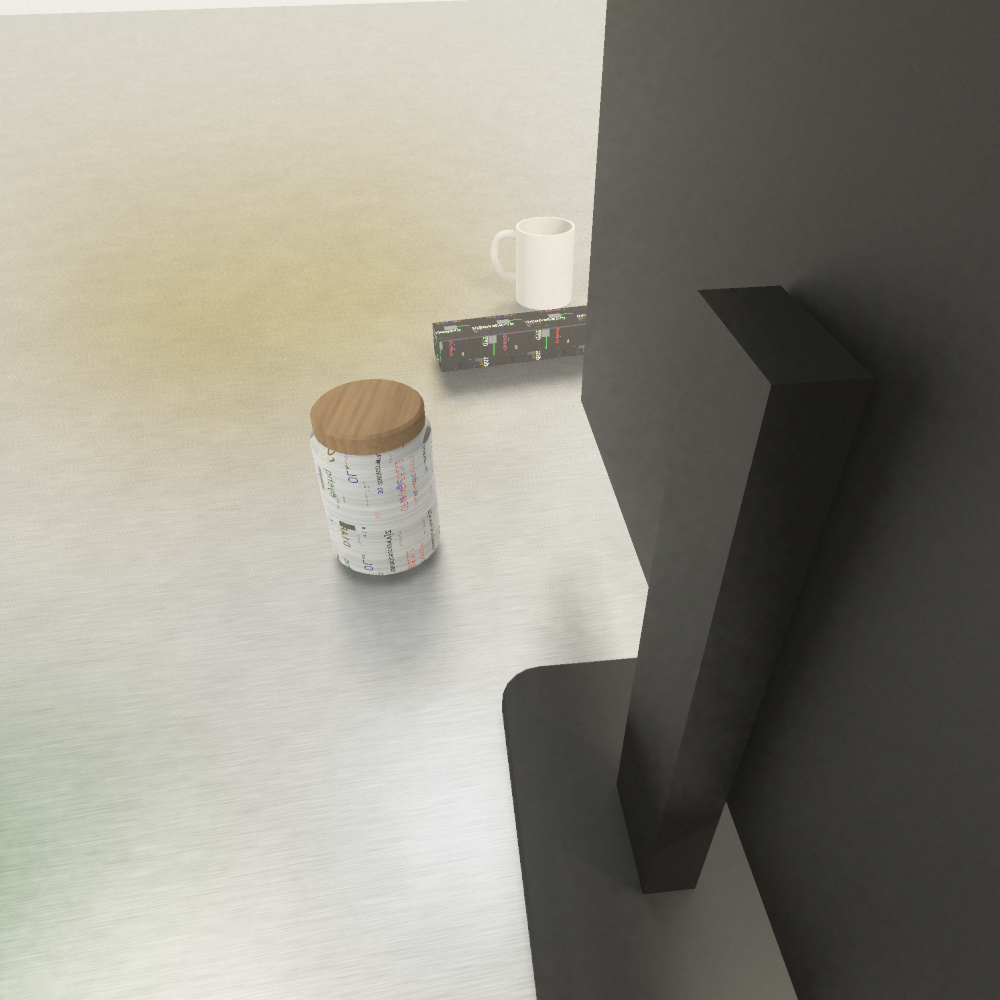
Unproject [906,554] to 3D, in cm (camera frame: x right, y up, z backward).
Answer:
(9.2, -1.2, -16.4)

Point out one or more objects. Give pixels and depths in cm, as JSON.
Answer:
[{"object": "box", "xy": [509, 338], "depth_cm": 74.1}]

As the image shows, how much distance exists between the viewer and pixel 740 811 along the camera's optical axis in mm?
278

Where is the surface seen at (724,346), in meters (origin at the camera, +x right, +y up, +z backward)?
(0.060, 0.041, -0.192)

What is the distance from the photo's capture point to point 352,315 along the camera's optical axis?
0.858 m

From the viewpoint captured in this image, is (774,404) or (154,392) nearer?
(774,404)

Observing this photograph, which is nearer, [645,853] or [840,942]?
[840,942]

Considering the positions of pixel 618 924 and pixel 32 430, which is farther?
pixel 32 430

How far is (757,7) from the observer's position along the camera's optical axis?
216 mm

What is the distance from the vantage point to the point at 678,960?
12.39 inches

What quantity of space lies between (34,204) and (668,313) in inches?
51.70

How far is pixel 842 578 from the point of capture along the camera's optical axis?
192 mm

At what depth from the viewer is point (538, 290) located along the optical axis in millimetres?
848

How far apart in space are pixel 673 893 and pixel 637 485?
200 mm

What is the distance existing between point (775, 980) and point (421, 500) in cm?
32.1

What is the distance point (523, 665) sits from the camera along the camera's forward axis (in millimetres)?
452

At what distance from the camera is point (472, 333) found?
73.7 cm

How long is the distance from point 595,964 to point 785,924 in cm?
10.6
